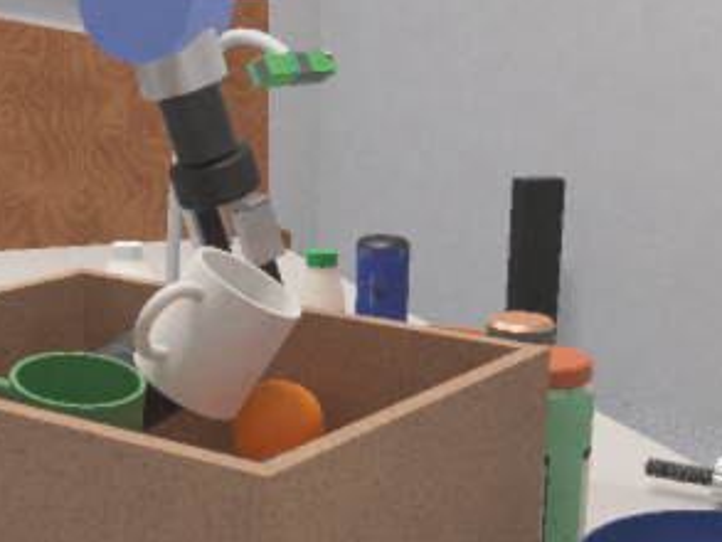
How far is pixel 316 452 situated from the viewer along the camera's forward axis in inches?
28.88

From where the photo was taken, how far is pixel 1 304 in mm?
1069

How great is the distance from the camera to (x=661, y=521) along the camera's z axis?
97.0 centimetres

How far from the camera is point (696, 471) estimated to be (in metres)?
1.161

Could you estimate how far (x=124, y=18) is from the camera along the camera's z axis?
1152 millimetres

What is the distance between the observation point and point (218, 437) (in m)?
1.090

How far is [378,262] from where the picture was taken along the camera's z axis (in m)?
1.472
